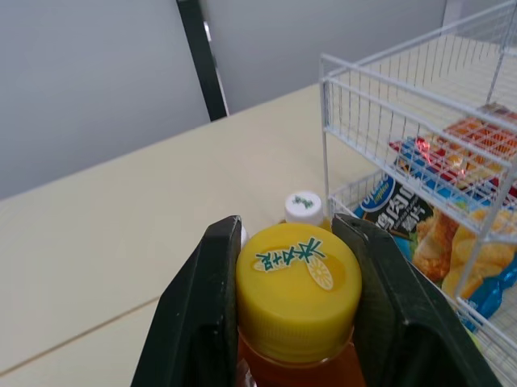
The real-world width of the yellow cap @ (297, 281) is close to 2.8 cm.
Seen from the camera, the yellow cap @ (297, 281) lies at a depth of 7.3 cm.
